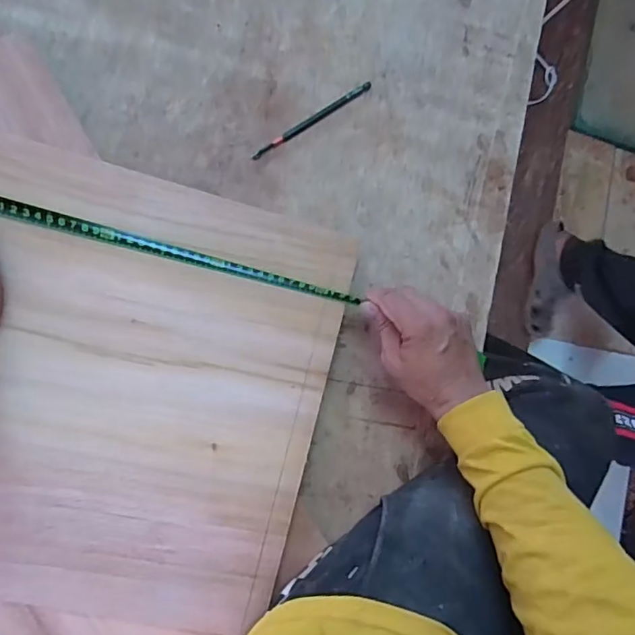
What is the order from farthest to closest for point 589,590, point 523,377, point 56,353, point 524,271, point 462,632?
point 524,271
point 523,377
point 56,353
point 462,632
point 589,590

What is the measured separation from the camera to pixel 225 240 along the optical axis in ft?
1.573

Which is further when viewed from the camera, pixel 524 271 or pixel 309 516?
pixel 524 271

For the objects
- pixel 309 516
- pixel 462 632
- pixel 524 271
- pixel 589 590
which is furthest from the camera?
pixel 524 271

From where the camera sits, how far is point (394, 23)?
1.784 ft

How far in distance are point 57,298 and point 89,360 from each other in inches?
2.34

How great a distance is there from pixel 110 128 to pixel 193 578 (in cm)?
43.0

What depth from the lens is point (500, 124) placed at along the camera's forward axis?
0.565 meters

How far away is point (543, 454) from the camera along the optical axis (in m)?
0.415

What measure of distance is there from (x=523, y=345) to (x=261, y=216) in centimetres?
99.7

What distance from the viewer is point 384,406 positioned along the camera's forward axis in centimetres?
54.5

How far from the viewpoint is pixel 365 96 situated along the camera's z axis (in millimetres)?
538

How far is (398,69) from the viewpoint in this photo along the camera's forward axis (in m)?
0.545

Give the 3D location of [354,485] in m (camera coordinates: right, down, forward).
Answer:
(0.039, 0.175, 0.541)

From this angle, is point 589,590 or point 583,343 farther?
point 583,343

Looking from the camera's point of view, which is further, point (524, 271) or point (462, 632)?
point (524, 271)

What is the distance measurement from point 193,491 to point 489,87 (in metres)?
0.515

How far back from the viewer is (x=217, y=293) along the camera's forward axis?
0.473 meters

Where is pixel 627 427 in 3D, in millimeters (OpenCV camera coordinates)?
(575, 204, 963)

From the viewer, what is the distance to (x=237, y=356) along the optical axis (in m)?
0.483

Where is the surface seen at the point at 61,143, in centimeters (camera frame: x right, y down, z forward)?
(-22.9, -15.5, 46.5)

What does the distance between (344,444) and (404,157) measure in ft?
1.009

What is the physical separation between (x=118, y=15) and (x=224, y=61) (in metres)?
0.106
